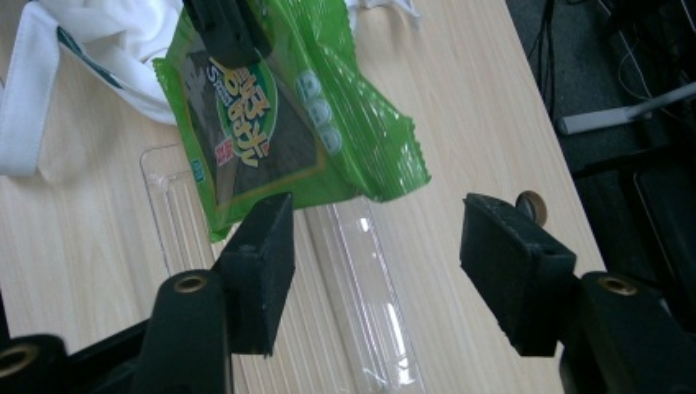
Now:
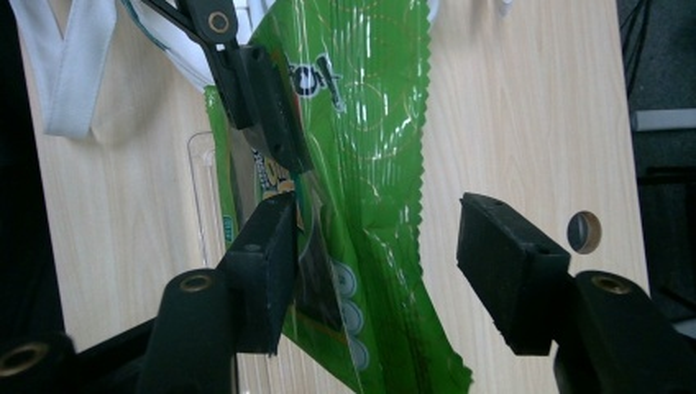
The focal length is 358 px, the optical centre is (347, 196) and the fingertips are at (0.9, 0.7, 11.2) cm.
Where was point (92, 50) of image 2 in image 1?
[37, 86]
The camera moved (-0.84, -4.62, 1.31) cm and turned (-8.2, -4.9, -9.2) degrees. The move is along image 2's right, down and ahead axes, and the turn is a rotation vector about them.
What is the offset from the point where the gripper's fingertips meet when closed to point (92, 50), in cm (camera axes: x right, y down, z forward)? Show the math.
Match in image 1: (37, 86)
Lens distortion: small
Without the rotation = (37, 86) rotated by (8.2, 4.9, 9.2) degrees = (94, -10)
Parallax in y = -10 − 50 = -60 px
Pixels from centre = -10 − 196 = -206 px
Depth = (focal length × move down − pixels from centre × move ahead) ÷ parallax = (358 × (-4.62) − (-206) × 1.31) ÷ (-60) = (-1653.96 − (-269.86)) ÷ (-60) = -1384.1 ÷ (-60) = 23.1 cm
Right of the camera ≈ -16.6 cm
Down from the camera ≈ -9.5 cm
Offset = (right, down, depth) − fingertips = (-16.6, -9.5, 23.1) − (0.9, 0.7, 11.2) = (-17.5, -10.2, 11.9) cm
Is that point where the fingertips would close? no
